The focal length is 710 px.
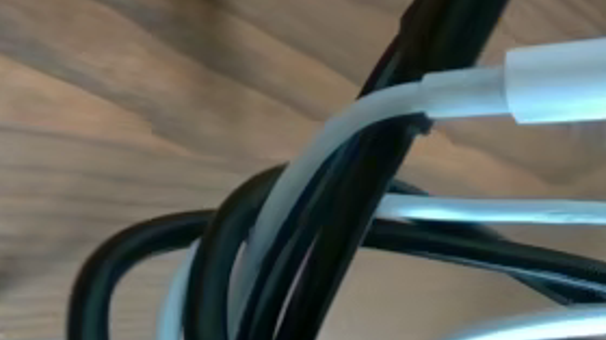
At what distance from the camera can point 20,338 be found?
16.9cm

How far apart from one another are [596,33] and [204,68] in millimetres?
201

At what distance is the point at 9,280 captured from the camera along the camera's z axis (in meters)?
0.160

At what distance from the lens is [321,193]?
100 millimetres

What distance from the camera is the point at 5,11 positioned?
0.134m

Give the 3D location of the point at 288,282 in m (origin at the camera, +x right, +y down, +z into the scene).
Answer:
(-0.002, 0.016, 0.097)

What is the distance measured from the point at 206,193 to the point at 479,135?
129 millimetres

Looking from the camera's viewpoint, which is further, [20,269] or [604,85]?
[20,269]

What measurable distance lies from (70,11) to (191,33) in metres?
0.030

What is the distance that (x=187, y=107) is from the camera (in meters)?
0.173

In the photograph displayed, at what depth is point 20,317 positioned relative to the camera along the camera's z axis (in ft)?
0.545

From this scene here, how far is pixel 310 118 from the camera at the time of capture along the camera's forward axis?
8.09 inches

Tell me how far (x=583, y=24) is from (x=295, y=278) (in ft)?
0.781

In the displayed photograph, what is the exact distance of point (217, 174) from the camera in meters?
0.190

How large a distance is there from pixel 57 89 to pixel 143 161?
0.030 m

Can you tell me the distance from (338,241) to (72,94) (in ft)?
0.261

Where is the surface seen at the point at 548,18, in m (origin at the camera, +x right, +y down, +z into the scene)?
(0.092, -0.056, 0.271)

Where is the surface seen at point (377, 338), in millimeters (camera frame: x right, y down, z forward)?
(32, 72, 296)

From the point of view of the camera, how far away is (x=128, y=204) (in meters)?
0.174
